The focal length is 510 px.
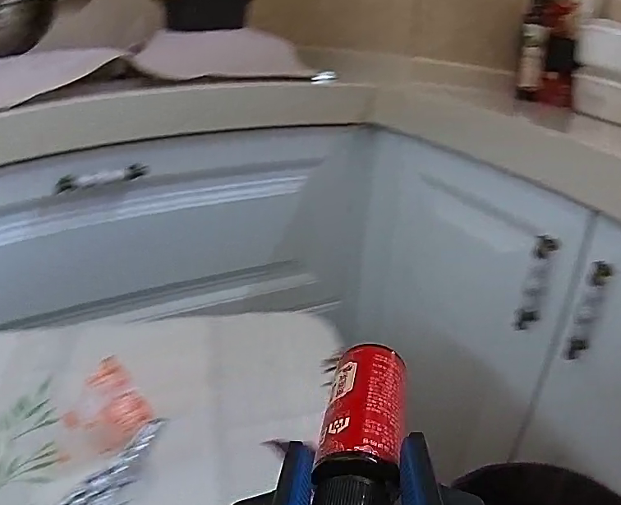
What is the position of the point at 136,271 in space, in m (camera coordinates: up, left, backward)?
(-0.022, 0.247, -0.688)

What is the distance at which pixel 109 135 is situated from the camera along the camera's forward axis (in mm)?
583

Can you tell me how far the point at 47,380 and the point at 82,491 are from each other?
140 mm

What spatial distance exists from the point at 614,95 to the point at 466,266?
476 mm

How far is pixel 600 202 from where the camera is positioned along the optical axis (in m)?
0.435

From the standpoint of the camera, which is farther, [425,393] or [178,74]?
[425,393]

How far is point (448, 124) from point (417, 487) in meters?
0.590

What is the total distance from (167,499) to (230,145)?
512mm

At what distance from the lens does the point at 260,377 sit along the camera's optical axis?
0.373m

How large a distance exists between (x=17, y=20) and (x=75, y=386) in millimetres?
620

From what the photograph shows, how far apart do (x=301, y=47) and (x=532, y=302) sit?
2.925ft

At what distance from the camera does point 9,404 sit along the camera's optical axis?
32.6 cm

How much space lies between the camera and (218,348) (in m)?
0.407

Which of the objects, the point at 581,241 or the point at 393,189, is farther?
the point at 393,189

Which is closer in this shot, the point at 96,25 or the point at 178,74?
the point at 178,74

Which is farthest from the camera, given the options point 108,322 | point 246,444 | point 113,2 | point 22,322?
point 113,2

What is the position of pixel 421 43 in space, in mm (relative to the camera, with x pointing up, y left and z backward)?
(382, -190, -838)

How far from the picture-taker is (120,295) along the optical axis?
0.687 meters

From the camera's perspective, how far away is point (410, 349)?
0.791 m

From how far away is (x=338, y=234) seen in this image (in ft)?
2.758

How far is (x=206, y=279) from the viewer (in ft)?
2.465

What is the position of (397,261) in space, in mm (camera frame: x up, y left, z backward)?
(-14, -136, -789)

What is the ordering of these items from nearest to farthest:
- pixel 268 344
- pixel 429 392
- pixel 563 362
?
pixel 268 344 < pixel 563 362 < pixel 429 392
